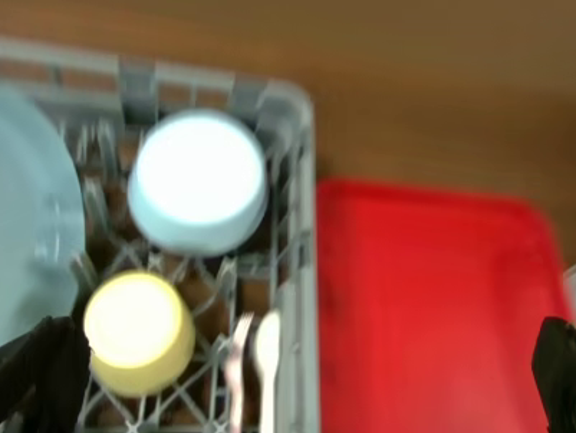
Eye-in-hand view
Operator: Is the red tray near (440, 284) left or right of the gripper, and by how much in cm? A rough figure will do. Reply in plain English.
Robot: The left/right gap between the gripper fingers and the red tray measures 13 cm to the right.
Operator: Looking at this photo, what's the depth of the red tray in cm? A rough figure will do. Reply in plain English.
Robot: The estimated depth of the red tray from the camera is 47 cm.
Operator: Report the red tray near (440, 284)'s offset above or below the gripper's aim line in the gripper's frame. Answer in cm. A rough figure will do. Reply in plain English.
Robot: In the gripper's own frame, the vertical correction needed to align with the red tray near (440, 284) is 23 cm down.
